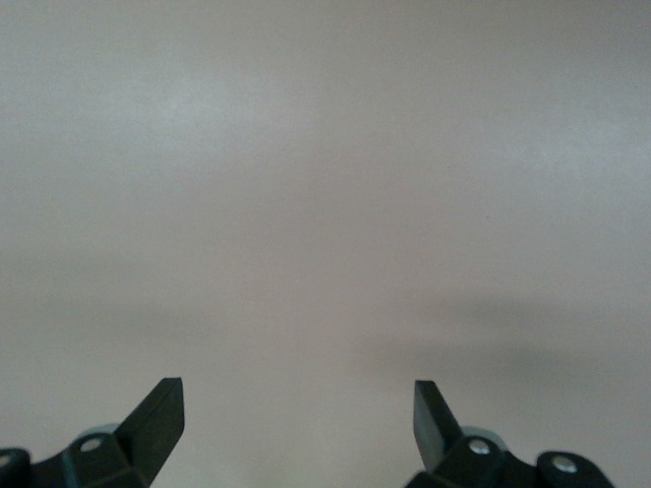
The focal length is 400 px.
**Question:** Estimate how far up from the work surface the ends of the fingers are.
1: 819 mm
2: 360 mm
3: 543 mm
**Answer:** 2

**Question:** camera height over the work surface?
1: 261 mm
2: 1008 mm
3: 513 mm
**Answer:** 3

